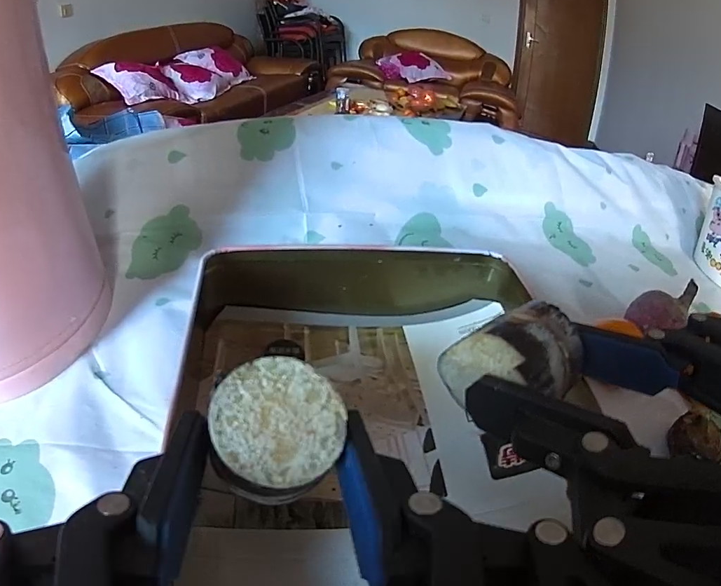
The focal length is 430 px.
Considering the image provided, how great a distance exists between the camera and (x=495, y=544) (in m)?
0.073

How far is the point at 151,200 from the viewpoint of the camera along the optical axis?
0.264 m

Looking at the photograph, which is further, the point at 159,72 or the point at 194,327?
the point at 159,72

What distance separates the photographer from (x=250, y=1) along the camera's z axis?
3410 millimetres

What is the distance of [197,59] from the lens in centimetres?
236.7

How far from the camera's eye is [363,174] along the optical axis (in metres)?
0.314

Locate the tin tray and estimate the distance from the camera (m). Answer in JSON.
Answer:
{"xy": [352, 274], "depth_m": 0.208}

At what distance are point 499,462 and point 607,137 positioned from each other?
4332 mm

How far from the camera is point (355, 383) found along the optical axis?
19.2 cm

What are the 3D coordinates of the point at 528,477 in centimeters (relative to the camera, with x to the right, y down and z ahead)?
(7.4, 7.4, 15.9)

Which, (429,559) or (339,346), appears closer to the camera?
(429,559)

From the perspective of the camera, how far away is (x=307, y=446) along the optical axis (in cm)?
9.7

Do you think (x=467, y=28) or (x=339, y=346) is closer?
(x=339, y=346)

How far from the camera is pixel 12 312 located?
0.471ft

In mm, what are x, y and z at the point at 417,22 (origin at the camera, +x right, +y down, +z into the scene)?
(681, -2566, 3514)

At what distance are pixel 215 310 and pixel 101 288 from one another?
7.3 centimetres

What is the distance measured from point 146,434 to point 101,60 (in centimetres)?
261.1
